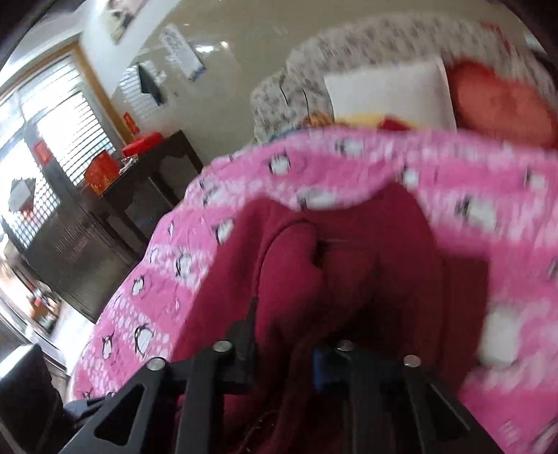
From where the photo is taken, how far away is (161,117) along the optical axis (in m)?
1.59

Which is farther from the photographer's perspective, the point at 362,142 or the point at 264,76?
the point at 264,76

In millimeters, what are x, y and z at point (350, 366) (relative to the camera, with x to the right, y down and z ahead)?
(25, 48, 62)

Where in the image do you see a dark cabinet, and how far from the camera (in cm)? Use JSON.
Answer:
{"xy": [133, 193], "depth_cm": 132.5}

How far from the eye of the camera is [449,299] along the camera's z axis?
0.11 metres

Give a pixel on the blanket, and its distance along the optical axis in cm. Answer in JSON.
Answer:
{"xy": [455, 193], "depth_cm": 18.4}

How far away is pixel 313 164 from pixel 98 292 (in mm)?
2488

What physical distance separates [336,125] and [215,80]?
1036mm

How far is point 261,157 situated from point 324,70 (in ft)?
1.84

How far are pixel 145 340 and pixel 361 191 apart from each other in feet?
1.22

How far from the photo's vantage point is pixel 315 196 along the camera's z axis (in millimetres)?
274

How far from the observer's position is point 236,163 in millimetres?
403

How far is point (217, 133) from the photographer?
4.893 feet

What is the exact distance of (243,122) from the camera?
132.5 cm

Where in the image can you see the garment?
[341, 265]

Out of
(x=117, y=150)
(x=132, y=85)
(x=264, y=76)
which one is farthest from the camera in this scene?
(x=117, y=150)

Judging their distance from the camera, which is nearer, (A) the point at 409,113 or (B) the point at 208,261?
(B) the point at 208,261

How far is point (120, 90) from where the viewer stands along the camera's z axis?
150.5cm

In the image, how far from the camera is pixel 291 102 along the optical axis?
762 mm

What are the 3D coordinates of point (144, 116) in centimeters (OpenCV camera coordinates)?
(-128.1, -110.0, 164.7)
